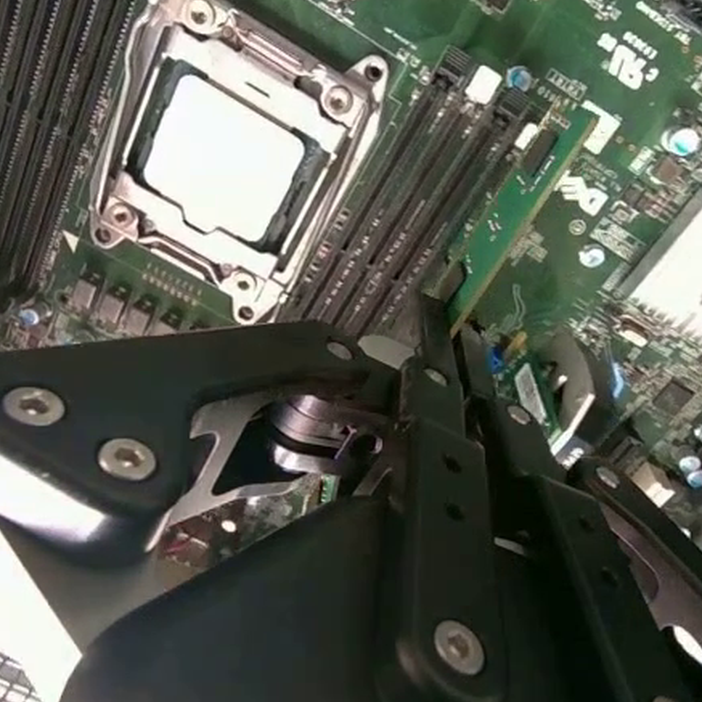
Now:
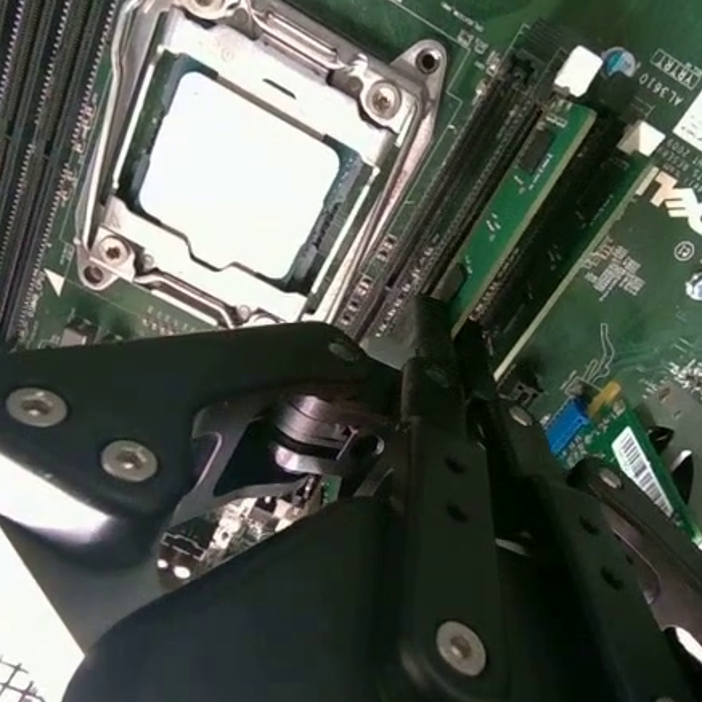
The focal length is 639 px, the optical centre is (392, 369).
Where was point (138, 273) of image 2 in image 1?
[141, 235]
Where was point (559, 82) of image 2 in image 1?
[469, 93]
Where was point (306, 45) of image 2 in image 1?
[278, 56]
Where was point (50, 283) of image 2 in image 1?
[67, 242]
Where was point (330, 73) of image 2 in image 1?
[297, 78]
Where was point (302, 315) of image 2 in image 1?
[274, 276]
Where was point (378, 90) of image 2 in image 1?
[334, 93]
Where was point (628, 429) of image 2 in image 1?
[527, 365]
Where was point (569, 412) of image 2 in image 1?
[489, 356]
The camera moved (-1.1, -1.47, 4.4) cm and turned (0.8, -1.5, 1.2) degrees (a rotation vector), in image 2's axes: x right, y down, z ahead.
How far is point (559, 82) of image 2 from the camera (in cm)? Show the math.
Match in image 1: (469, 93)
Lens distortion: small
With the camera's turn undone = (469, 93) rotated by (-0.8, 1.5, -1.2) degrees = (480, 101)
Shift in x = 480 - 559 = -79 px
Pixels from centre = 480 - 392 = 88 px
Depth = (focal length × move right - pixels from centre × move ahead) / shift = (639 × (-1.1) - 88 × 4.4) / (-79) = (-702.9 - 387.2) / (-79) = -1090.1 / (-79) = 13.8 cm
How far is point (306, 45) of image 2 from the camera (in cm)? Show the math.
Match in image 1: (278, 56)
Lens distortion: small
With the camera's turn undone = (278, 56) rotated by (-0.8, 1.5, -1.2) degrees = (290, 71)
Shift in y = 71 - 45 = 26 px
Pixels from centre = 71 - 369 = -298 px
Depth = (focal length × move down - pixels from centre × move ahead) / shift = (639 × (-1.47) - (-298) × 4.4) / 26 = (-939.33 - (-1311.2)) / 26 = 371.87 / 26 = 14.3 cm
